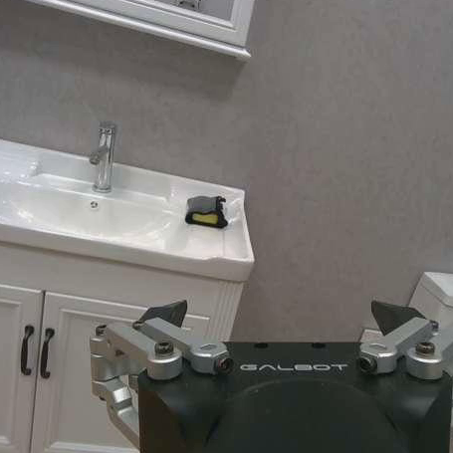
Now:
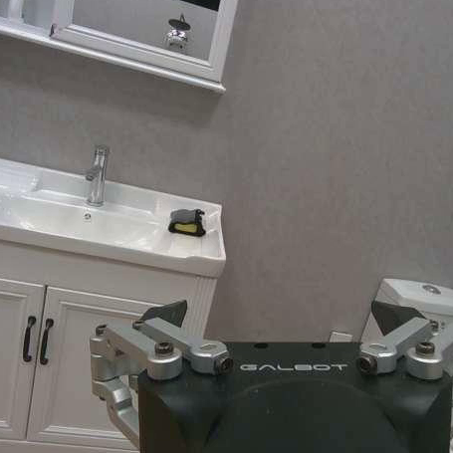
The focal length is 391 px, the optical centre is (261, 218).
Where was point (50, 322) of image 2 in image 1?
[50, 332]
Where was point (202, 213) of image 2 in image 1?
[223, 200]
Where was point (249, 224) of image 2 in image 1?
[275, 212]
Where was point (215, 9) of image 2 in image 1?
out of view
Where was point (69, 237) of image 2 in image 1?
[69, 235]
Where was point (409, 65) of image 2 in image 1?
out of view
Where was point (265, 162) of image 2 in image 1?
[294, 141]
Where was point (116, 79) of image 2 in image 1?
[123, 44]
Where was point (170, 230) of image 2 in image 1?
[187, 221]
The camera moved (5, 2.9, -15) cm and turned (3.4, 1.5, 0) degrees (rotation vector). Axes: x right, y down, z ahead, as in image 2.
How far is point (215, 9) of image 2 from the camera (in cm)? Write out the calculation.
Match in image 1: out of view, so can't triangulate
Estimated depth ≈ 108.5 cm
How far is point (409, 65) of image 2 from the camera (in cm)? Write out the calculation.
Match in image 1: out of view, so can't triangulate
Estimated depth ≈ 121.0 cm
